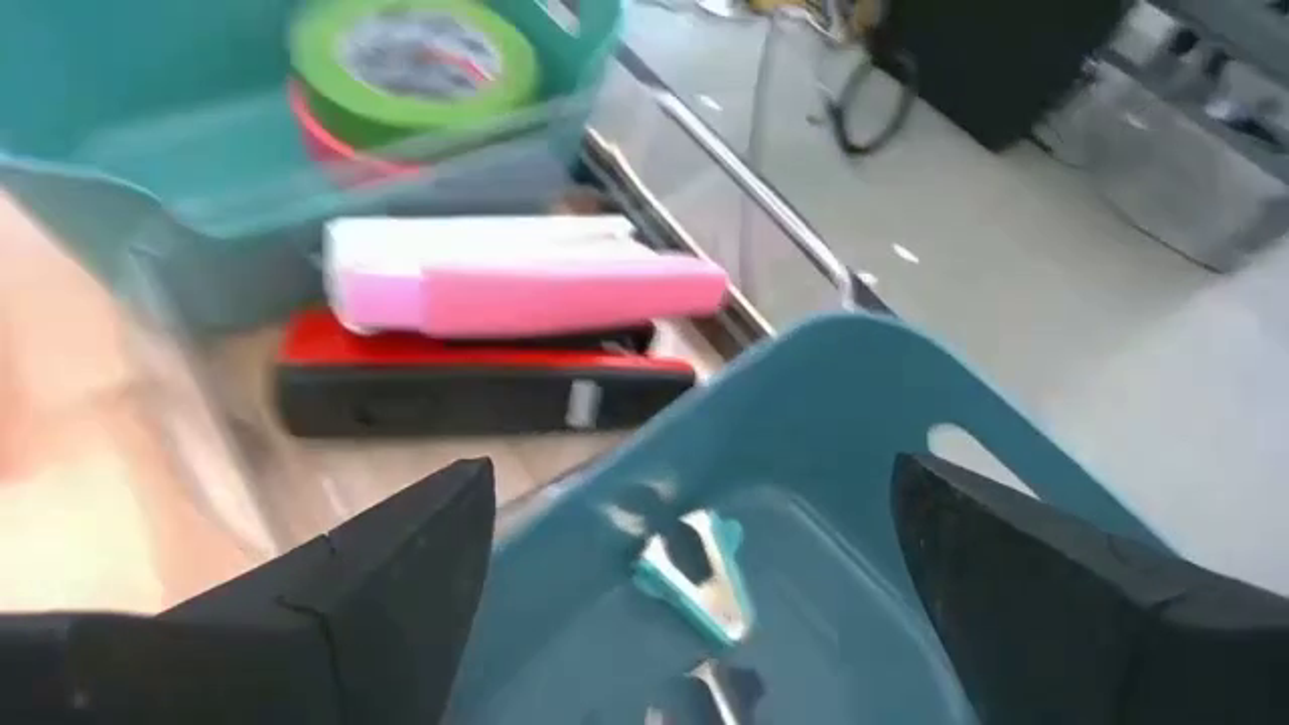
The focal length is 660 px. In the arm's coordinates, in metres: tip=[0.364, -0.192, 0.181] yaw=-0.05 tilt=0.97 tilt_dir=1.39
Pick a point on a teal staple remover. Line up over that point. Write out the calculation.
Teal staple remover: pixel (720, 605)
Going straight down, the gripper lands at: (572, 675)
Gap right in the image ≈ 0.062 m
Gap up in the image ≈ 0.029 m
Image right, in the arm's axes = (cos(yaw), sin(yaw)) = (cos(-0.05), sin(-0.05)) = (0.999, -0.050)
Image up, in the arm's axes = (-sin(yaw), cos(yaw)) = (0.050, 0.999)
Move = gap right × image right + gap up × image up = 0.062 × (0.999, -0.050) + 0.029 × (0.050, 0.999) = (0.063, 0.026) m
New position = tip + move = (0.364, -0.192) + (0.063, 0.026) = (0.427, -0.166) m
Distance to move = √(0.063² + 0.026²) = 0.068 m
Lined up to begin with (within 0.02 m)? 0.068 ≥ 0.02, so no
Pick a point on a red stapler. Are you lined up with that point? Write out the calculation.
Red stapler: pixel (484, 387)
Going straight down, the gripper lands at: (572, 675)
Gap right in the image ≈ -0.049 m
Gap up in the image ≈ 0.108 m
Image right, in the arm's axes = (cos(yaw), sin(yaw)) = (cos(-0.05), sin(-0.05)) = (0.999, -0.050)
Image up, in the arm's axes = (-sin(yaw), cos(yaw)) = (0.050, 0.999)
Move = gap right × image right + gap up × image up = -0.049 × (0.999, -0.050) + 0.108 × (0.050, 0.999) = (-0.044, 0.110) m
New position = tip + move = (0.364, -0.192) + (-0.044, 0.110) = (0.320, -0.082) m
Distance to move = √((-0.044)² + 0.110²) = 0.118 m
Lined up (within 0.02 m)? 0.118 ≥ 0.02, so no
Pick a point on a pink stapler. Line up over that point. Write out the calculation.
Pink stapler: pixel (528, 284)
Going straight down, the gripper lands at: (572, 675)
Gap right in the image ≈ -0.035 m
Gap up in the image ≈ 0.135 m
Image right, in the arm's axes = (cos(yaw), sin(yaw)) = (cos(-0.05), sin(-0.05)) = (0.999, -0.050)
Image up, in the arm's axes = (-sin(yaw), cos(yaw)) = (0.050, 0.999)
Move = gap right × image right + gap up × image up = -0.035 × (0.999, -0.050) + 0.135 × (0.050, 0.999) = (-0.028, 0.137) m
New position = tip + move = (0.364, -0.192) + (-0.028, 0.137) = (0.336, -0.055) m
Distance to move = √((-0.028)² + 0.137²) = 0.140 m
Lined up to begin with (within 0.02 m)? 0.140 ≥ 0.02, so no
